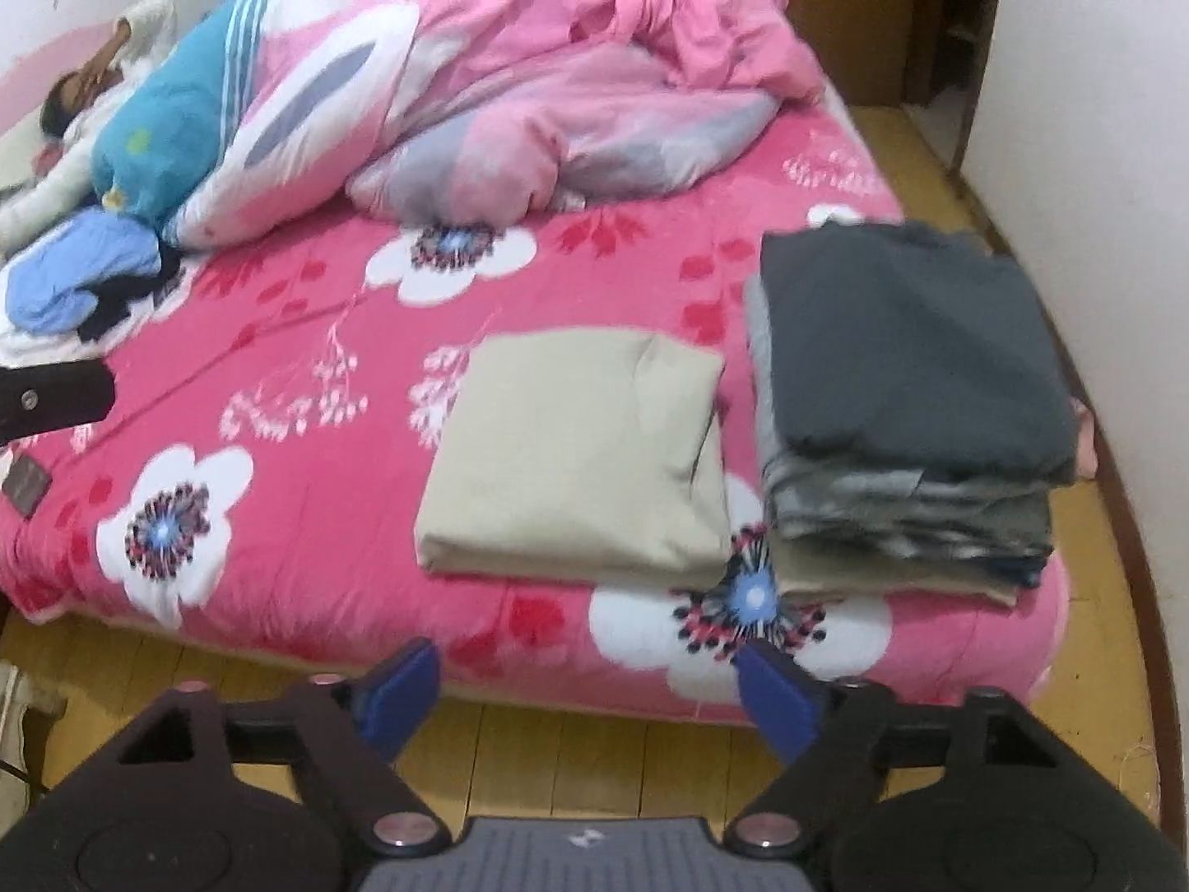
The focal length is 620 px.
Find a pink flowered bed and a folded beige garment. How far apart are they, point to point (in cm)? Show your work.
Pink flowered bed: at (289, 387), depth: about 63.9 cm
Folded beige garment: at (582, 462), depth: about 48.3 cm
Difference in the image plane: about 35.6 cm
Depth difference = 63.9 - 48.3 = 15.6 cm
Straight-line distance = sqrt(difference in the image plane^2 + depth difference^2) = sqrt(35.6^2 + 15.6^2) = 38.9 cm
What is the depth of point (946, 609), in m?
0.41
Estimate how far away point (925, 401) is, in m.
0.32
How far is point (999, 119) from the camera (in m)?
1.02
